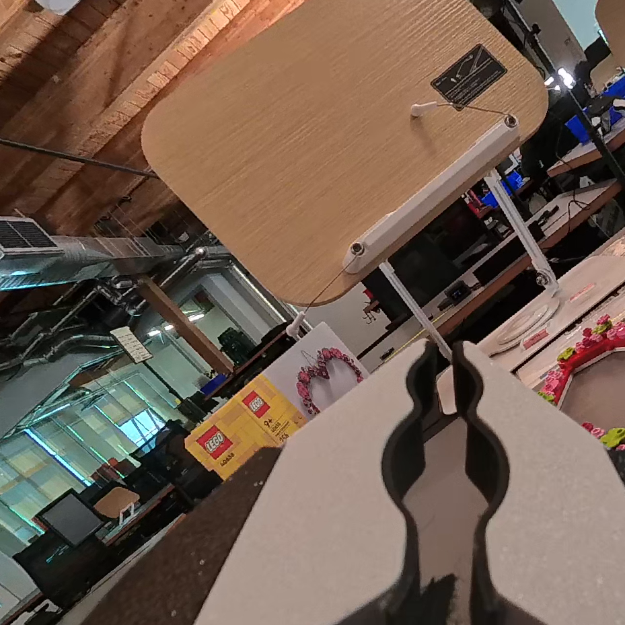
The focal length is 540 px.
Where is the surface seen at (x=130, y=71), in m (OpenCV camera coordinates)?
(-1.219, -1.682, 4.745)

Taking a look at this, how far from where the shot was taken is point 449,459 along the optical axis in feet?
1.296

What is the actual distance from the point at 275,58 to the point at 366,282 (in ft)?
7.918

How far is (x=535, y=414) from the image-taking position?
95 mm

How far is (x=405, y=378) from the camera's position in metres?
0.113

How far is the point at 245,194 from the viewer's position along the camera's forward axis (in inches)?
20.81

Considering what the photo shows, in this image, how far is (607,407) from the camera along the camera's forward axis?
0.279 metres

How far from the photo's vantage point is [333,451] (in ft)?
0.308

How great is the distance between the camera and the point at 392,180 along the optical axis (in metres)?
0.520

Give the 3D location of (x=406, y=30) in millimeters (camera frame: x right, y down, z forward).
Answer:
(99, -267, 569)

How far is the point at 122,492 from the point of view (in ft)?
16.627

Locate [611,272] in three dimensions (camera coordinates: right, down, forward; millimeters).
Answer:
(279, -38, 469)

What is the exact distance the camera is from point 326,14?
22.84 inches
